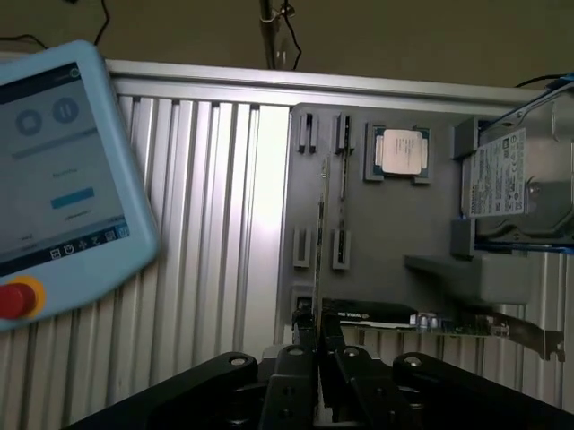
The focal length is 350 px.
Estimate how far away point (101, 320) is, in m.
0.339
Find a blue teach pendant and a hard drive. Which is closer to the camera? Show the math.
Blue teach pendant: pixel (53, 178), depth ≈ 31.0 cm
Hard drive: pixel (508, 175), depth ≈ 26.4 cm
Comparison: 26.4 < 31.0
Closer to the camera: hard drive
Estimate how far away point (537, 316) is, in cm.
34.5
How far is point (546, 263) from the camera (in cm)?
34.9
